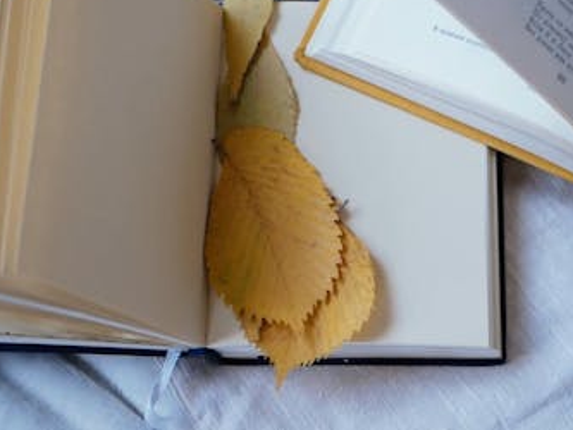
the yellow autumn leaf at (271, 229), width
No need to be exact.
70 mm

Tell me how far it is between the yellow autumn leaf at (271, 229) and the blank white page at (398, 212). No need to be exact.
68 mm

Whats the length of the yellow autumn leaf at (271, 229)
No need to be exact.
103 mm

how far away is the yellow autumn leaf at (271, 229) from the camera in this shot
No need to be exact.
845 mm

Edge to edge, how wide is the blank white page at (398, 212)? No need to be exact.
167 mm

